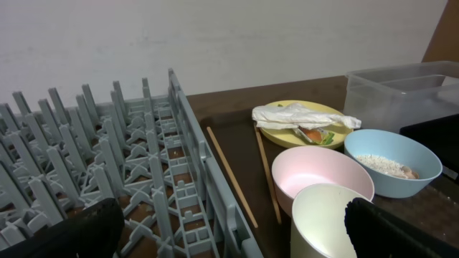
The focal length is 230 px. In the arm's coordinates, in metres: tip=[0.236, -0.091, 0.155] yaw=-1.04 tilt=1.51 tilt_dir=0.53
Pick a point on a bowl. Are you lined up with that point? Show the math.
Bowl: pixel (378, 142)
Where the gripper would land, going straight down: below the image
Offset right in the image ≈ 0.241 m
Offset up in the image ≈ 0.249 m
Image right, in the arm's axes = (cos(yaw), sin(yaw)) = (cos(-1.04), sin(-1.04)) = (0.506, -0.862)
Image up, in the arm's axes = (-sin(yaw), cos(yaw)) = (0.862, 0.506)
Move = offset right · image right + offset up · image up = 0.241 · (0.506, -0.862) + 0.249 · (0.862, 0.506) = (0.337, -0.082) m
Goal = tip + move = (0.236, -0.091) + (0.337, -0.082) = (0.573, -0.173) m
Distance to move = √(0.337² + (-0.082)²) = 0.347 m
Lined up (within 0.02 m)? 0.347 ≥ 0.02, so no
